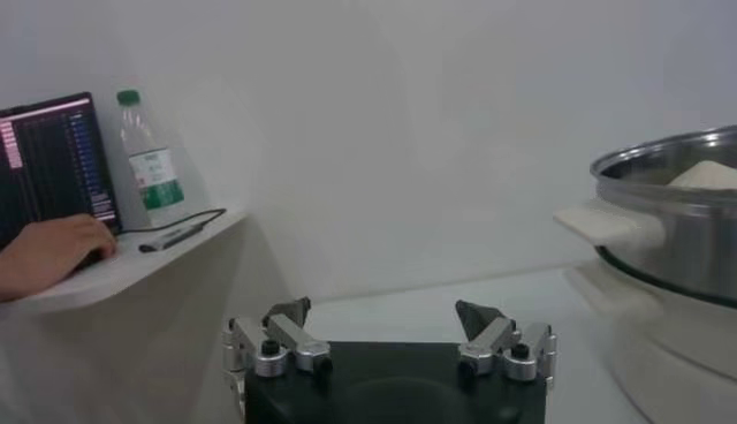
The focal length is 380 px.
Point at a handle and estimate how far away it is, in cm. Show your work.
Location: (607, 224)
Endpoints: (560, 210), (662, 243)
Apparent size = sqrt((662 - 560)**2 + (243 - 210)**2) = 107 px
Physical size ~ 8.3 cm
Depth = focal length * physical size / apparent size = 380 * 8.3 / 107 = 29.5 cm
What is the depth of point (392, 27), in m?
0.602
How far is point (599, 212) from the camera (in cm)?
30.5
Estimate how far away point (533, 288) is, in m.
0.598
